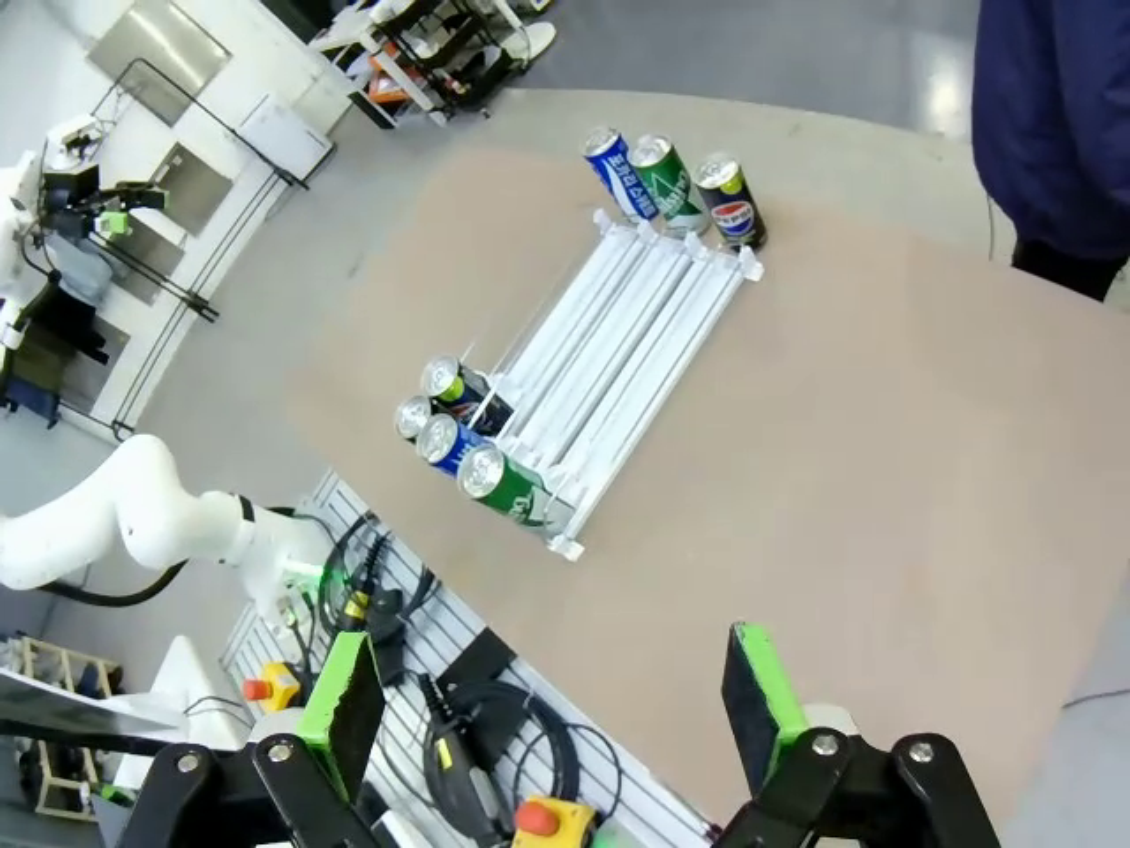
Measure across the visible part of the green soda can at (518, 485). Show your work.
True size ≈ 4.6 cm
Edges: (502, 511), (529, 470)
Apparent size = sqrt((529 - 502)^2 + (511 - 470)^2) = 49 px
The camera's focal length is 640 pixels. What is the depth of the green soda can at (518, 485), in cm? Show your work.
Distance = focal length * true size / apparent size = 640 * 4.6 / 49 = 60.1 cm
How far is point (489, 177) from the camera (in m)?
1.025
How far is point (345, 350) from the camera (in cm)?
104.0
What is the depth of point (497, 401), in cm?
73.3
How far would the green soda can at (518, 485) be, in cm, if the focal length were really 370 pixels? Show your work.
Distance = focal length * true size / apparent size = 370 * 4.6 / 49 = 34.7 cm
